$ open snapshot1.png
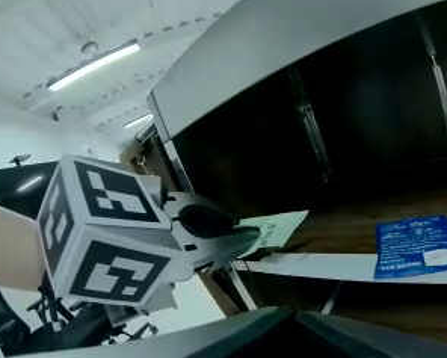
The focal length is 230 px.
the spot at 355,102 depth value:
510 millimetres.
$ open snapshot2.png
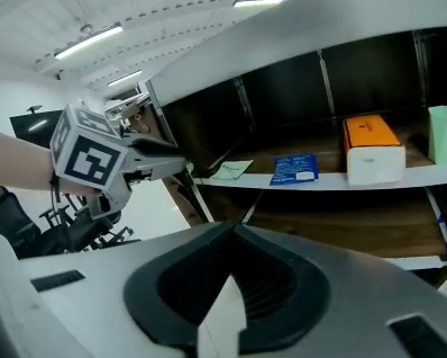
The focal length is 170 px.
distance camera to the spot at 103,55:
3020 millimetres.
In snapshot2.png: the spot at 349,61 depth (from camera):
394 millimetres.
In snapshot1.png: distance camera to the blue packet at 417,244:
181 millimetres.
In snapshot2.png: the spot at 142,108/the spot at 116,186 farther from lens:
The spot at 142,108.
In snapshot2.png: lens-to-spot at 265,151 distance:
503 millimetres.
